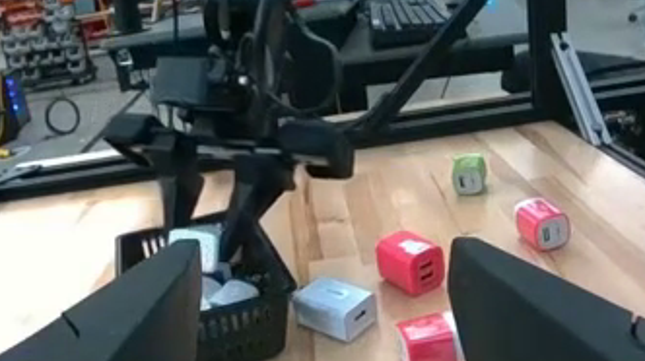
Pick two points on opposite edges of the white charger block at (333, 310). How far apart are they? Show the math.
Physical size: about 3.8 cm
Opposite edges: (326, 333), (343, 281)
Size in pixels = sqrt((343 - 326)^2 + (333 - 281)^2) = 55 px
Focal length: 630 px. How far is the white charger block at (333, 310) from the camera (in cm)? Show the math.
Depth = focal length * physical size / size in pixels = 630 * 3.8 / 55 = 43.5 cm
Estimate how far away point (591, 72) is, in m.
0.80
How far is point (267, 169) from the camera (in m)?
0.44
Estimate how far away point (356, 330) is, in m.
0.42
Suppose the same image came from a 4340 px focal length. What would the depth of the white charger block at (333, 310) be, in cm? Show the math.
Depth = focal length * physical size / size in pixels = 4340 * 3.8 / 55 = 299.9 cm
